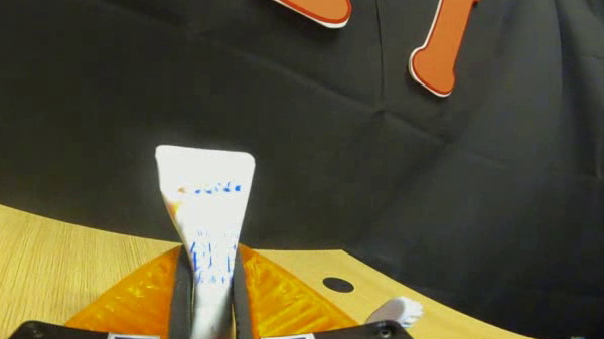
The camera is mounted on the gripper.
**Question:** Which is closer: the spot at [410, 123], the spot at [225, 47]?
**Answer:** The spot at [225, 47].

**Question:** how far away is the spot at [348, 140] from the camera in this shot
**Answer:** 0.498 m.

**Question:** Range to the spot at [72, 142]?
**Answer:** 0.300 m.

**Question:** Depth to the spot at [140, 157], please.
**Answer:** 0.355 m.

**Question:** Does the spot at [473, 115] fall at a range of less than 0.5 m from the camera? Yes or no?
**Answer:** No.

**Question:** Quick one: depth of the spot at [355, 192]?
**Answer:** 0.570 m.

